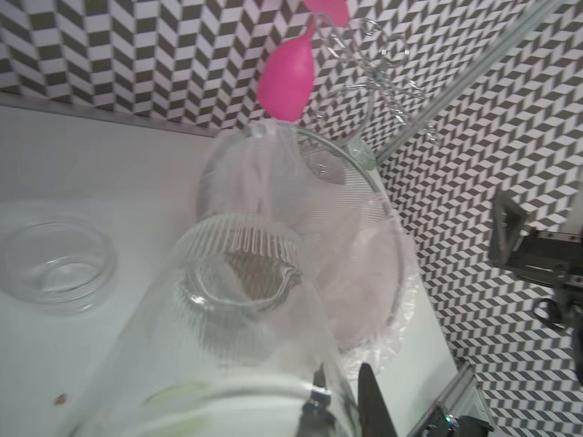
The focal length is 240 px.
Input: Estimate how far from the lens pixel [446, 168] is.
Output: Close to 67.9 cm.
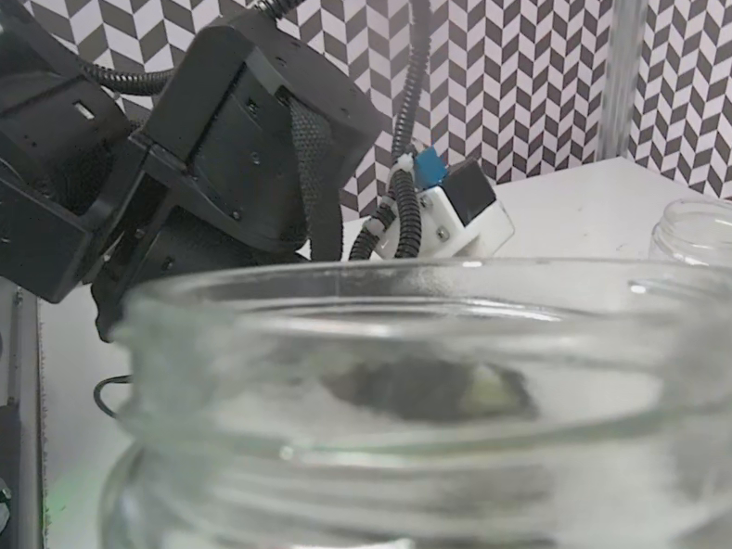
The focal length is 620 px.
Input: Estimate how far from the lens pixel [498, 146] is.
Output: Close to 78.8 cm.
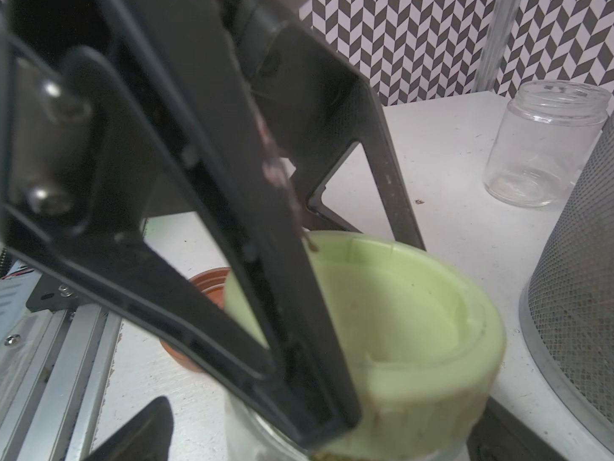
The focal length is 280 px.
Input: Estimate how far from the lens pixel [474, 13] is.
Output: Close to 61.1 cm.
